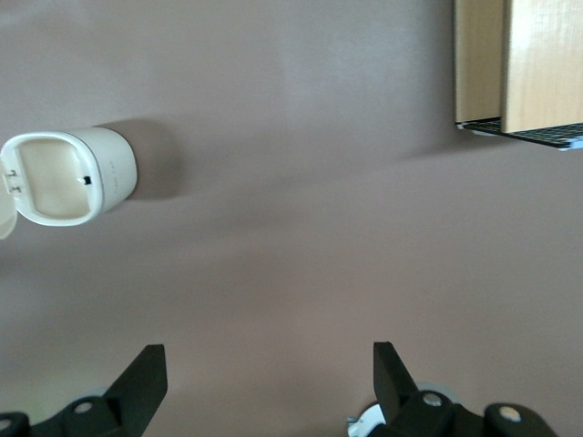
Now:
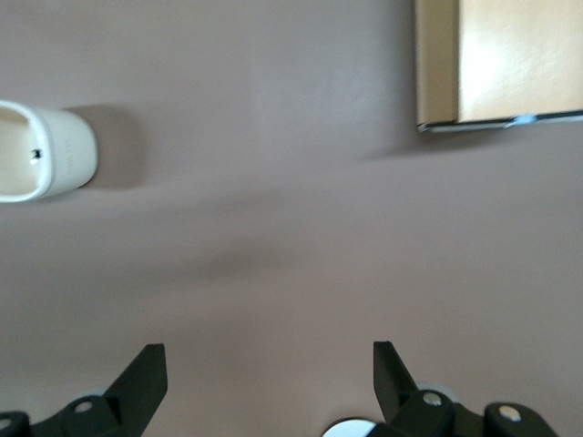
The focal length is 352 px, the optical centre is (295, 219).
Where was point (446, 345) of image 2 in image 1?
[480, 333]
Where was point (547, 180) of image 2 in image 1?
out of view
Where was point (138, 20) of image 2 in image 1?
[167, 31]
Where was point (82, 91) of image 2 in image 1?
[117, 106]
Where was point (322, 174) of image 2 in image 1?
[358, 176]
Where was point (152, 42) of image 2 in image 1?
[182, 53]
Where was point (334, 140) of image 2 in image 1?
[369, 142]
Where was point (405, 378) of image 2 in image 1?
on the gripper
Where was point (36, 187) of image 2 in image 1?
[90, 210]
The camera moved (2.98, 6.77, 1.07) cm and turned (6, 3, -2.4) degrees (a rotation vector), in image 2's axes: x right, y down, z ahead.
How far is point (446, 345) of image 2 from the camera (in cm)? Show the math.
Same point in image 1: (480, 333)
Lens distortion: small
Corrected for the turn = (480, 333) rotated by (-6, -3, 2.4) degrees = (458, 379)
Disparity in y = 379 - 345 = 34 px
Pixels from centre = 379 - 219 = 160 px
Depth = (focal length * move down - pixels from centre * move ahead) / disparity = (352 * 6.77 - 160 * 1.07) / 34 = (2383.04 - 171.2) / 34 = 2211.84 / 34 = 65.1 cm
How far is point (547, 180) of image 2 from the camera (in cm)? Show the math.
Same point in image 1: out of view, so can't triangulate
Depth by eye: about 58.0 cm
